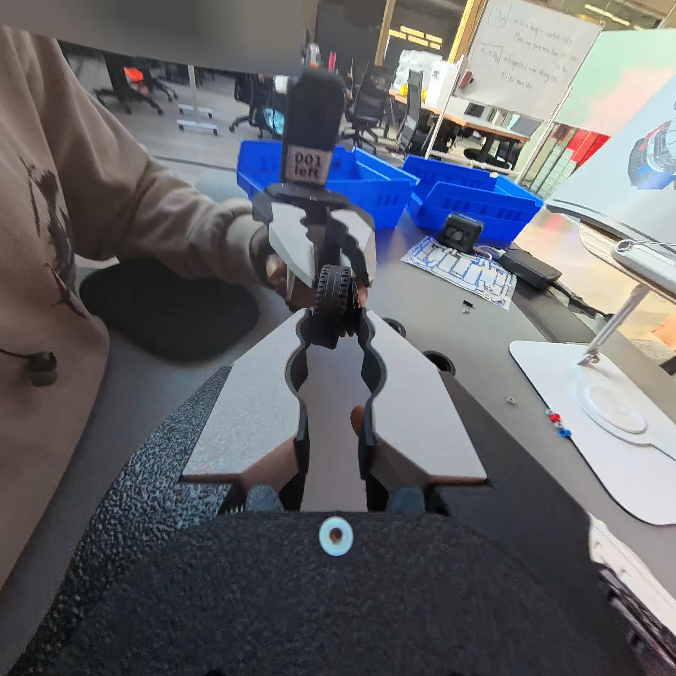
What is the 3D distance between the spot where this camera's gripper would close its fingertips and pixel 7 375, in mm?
190

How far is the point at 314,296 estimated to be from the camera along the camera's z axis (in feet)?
0.855

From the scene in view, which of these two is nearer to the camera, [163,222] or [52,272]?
[52,272]

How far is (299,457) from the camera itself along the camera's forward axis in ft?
0.238

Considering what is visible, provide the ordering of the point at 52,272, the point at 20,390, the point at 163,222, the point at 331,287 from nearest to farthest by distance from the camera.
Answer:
the point at 331,287
the point at 20,390
the point at 52,272
the point at 163,222

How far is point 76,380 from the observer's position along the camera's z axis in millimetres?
210

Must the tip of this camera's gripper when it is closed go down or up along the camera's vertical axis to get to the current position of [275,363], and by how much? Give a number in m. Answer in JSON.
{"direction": "down", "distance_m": 0.023}

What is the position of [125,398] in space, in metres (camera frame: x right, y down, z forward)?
(-0.180, 0.051, 0.240)

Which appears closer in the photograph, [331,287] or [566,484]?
[331,287]

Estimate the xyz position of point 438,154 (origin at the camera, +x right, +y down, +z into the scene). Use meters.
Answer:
(0.941, -1.728, 2.664)

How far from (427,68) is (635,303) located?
5.470 metres

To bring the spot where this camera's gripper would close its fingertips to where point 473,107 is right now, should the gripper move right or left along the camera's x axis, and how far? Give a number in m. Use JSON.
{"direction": "right", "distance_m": 1.829}

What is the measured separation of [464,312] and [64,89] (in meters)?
0.496

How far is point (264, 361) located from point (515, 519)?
3.06 inches

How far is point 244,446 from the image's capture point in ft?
0.226

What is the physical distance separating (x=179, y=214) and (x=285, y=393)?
300 mm

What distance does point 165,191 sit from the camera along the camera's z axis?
0.306 meters

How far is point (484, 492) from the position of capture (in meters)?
0.060

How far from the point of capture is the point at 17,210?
0.174 metres

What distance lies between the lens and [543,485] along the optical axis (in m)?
0.061

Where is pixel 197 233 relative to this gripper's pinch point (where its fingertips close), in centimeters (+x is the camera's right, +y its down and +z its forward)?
(-14.7, -9.5, 14.4)

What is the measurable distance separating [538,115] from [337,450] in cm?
346.4

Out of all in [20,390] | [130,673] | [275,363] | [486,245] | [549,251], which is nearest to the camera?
[130,673]

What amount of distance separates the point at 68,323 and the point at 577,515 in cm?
38.6

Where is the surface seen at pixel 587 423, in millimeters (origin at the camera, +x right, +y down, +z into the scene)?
(281, 96, 319)

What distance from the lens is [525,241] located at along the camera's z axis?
2847 mm

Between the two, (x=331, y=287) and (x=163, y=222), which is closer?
(x=331, y=287)
